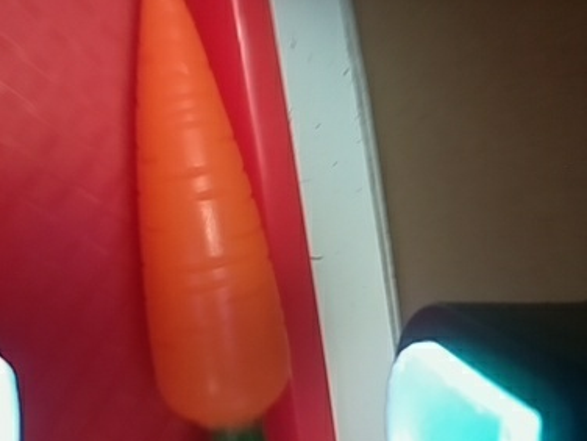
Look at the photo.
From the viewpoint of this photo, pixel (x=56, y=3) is 0.09 m away.
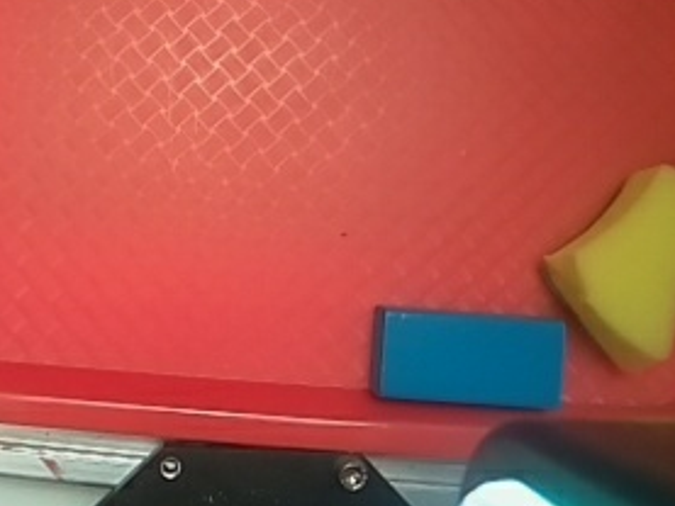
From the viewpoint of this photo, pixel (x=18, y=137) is 0.26 m away.
